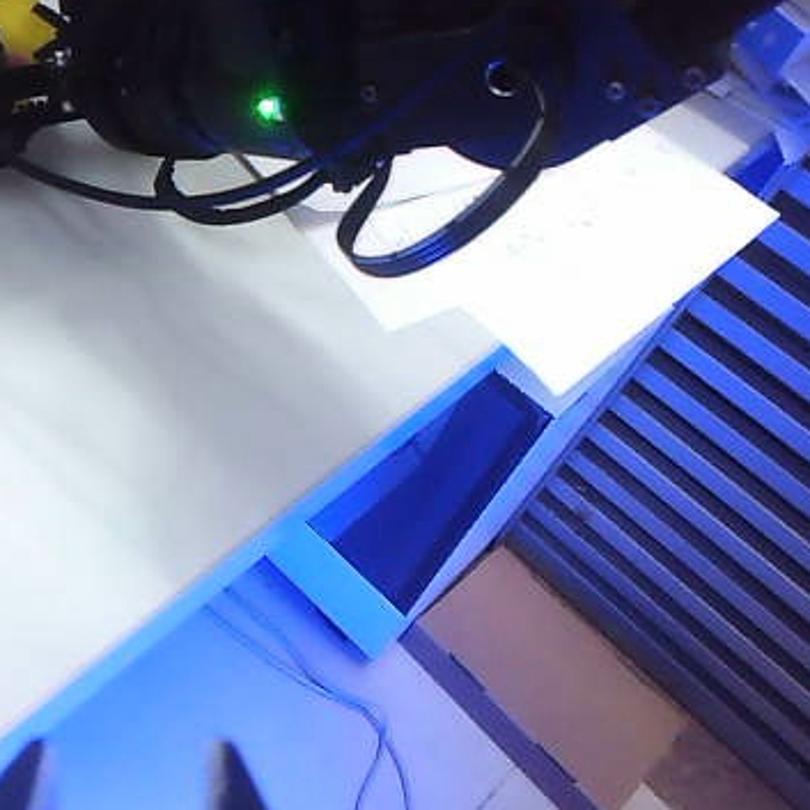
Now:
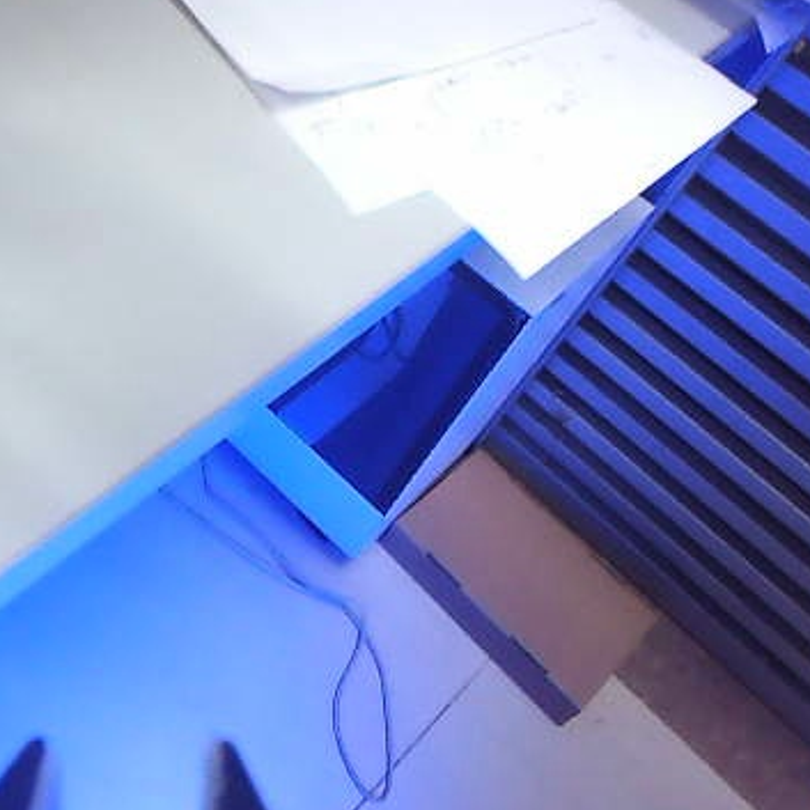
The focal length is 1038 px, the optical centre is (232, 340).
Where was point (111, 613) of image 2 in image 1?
[126, 716]
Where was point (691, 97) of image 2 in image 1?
[714, 210]
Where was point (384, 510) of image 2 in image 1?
[405, 609]
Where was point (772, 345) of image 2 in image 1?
[795, 444]
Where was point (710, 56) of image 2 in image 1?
[730, 169]
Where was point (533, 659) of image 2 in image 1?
[560, 767]
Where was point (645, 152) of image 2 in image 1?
[672, 264]
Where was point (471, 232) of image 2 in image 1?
[502, 348]
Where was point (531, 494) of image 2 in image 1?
[553, 592]
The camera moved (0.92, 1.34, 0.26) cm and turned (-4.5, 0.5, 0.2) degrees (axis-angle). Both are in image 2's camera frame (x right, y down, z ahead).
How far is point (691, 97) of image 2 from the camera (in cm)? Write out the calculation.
Match in image 1: (714, 210)
Lens distortion: small
Without the rotation = (714, 210) rotated by (4.5, -0.5, -0.2) degrees = (709, 125)
Parallax in y = 125 - 97 = 28 px
Pixels from centre = 125 - 340 = -215 px
Depth = (focal length * move down - pixels from centre * move ahead) / parallax = (1038 * 1.34 - (-215) * 0.26) / 28 = (1390.92 - (-55.9)) / 28 = 1446.82 / 28 = 51.7 cm
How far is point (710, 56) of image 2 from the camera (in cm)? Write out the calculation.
Match in image 1: (730, 169)
Lens distortion: small
Without the rotation = (730, 169) rotated by (4.5, -0.5, -0.2) degrees = (726, 83)
Parallax in y = 83 - 56 = 27 px
Pixels from centre = 83 - 340 = -257 px
Depth = (focal length * move down - pixels from centre * move ahead) / parallax = (1038 * 1.34 - (-257) * 0.26) / 27 = (1390.92 - (-66.82)) / 27 = 1457.74 / 27 = 54.0 cm
